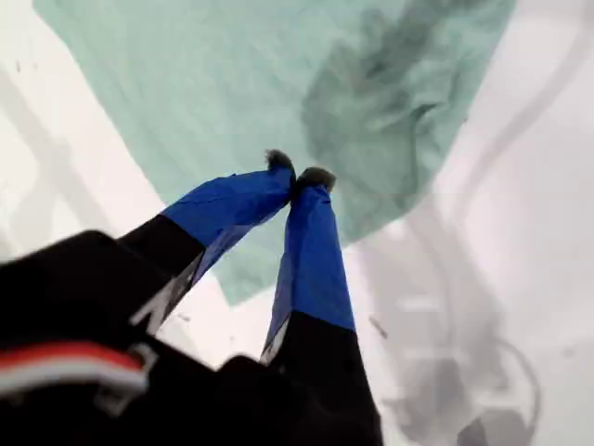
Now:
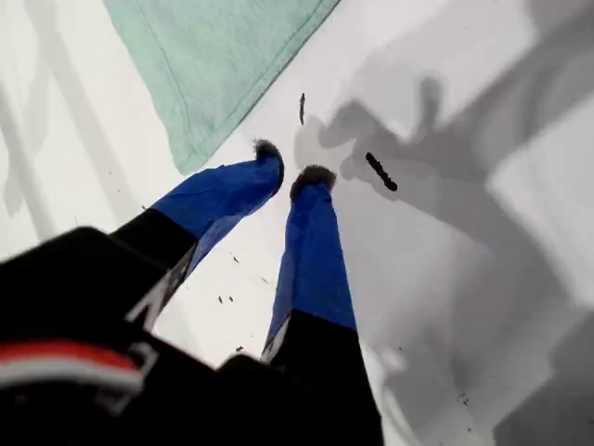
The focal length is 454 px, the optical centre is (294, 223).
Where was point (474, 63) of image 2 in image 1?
[464, 255]
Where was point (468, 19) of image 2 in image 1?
[462, 235]
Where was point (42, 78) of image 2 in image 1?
[75, 172]
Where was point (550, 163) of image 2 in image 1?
[497, 303]
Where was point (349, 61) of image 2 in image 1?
[391, 236]
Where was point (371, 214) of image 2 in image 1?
[396, 314]
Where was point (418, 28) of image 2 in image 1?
[435, 232]
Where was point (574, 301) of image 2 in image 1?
[505, 364]
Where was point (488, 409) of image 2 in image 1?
[458, 416]
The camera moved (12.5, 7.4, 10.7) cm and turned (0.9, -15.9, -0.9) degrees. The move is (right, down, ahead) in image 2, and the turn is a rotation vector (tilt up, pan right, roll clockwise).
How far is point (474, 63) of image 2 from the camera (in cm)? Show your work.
Match in image 1: (464, 255)
Lens distortion: small
With the camera's turn undone = (464, 255) rotated by (-0.9, 15.9, 0.9) degrees = (629, 272)
Parallax in y = 272 - 63 = 209 px
Pixels from centre = 272 - 223 = 49 px
Depth = (focal length * move down - pixels from centre * move ahead) / parallax = (454 * 7.4 - 49 * 10.7) / 209 = (3359.6 - 524.3) / 209 = 2835.3 / 209 = 13.6 cm
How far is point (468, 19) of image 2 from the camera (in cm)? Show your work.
Match in image 1: (462, 235)
Lens distortion: small
With the camera's turn undone = (462, 235) rotated by (-0.9, 15.9, 0.9) degrees = (626, 249)
Parallax in y = 249 - 19 = 230 px
Pixels from centre = 249 - 223 = 26 px
Depth = (focal length * move down - pixels from centre * move ahead) / parallax = (454 * 7.4 - 26 * 10.7) / 230 = (3359.6 - 278.2) / 230 = 3081.4 / 230 = 13.4 cm
